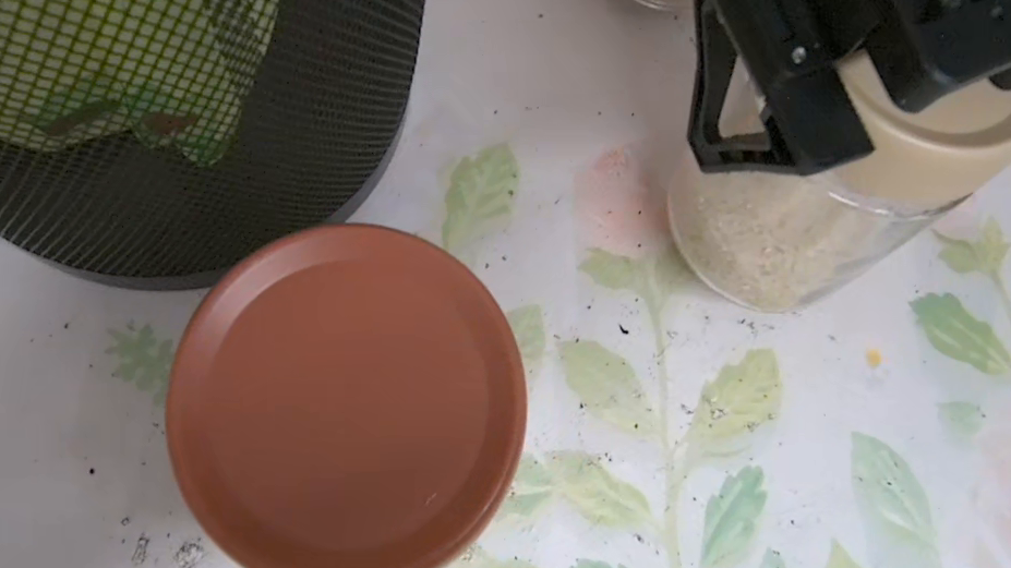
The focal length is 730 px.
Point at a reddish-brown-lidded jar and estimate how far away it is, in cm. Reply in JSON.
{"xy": [346, 407], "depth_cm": 16.6}
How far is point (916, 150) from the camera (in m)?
0.19
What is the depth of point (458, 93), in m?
0.32
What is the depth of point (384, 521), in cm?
16.2
